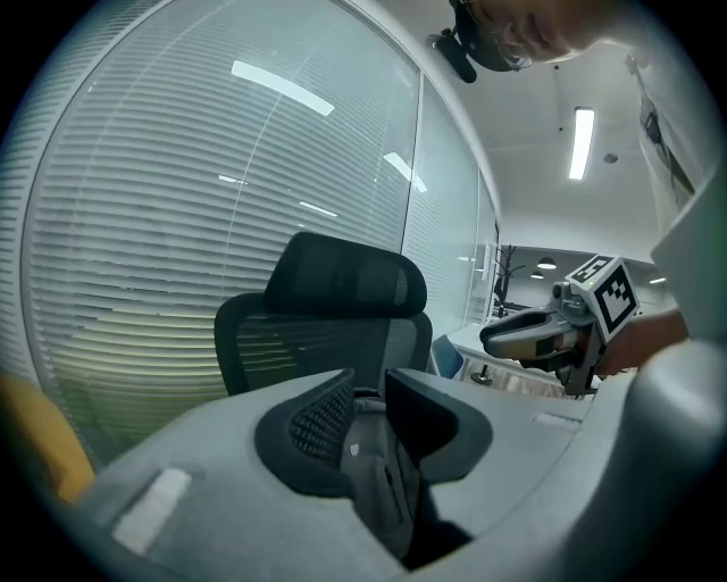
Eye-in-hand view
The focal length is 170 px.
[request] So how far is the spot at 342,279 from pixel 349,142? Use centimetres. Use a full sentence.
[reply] The distance of the spot at 342,279 from pixel 349,142 is about 43.7 cm.
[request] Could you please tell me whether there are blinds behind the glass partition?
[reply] Yes, there are blinds behind the glass.
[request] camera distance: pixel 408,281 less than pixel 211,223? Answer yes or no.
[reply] No.
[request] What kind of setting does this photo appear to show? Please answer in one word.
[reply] Office
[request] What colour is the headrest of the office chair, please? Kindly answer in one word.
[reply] Black
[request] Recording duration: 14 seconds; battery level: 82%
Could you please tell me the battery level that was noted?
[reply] 82%
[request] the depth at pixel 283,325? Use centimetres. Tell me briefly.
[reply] Pixel 283,325 is at a depth of 32.7 cm.
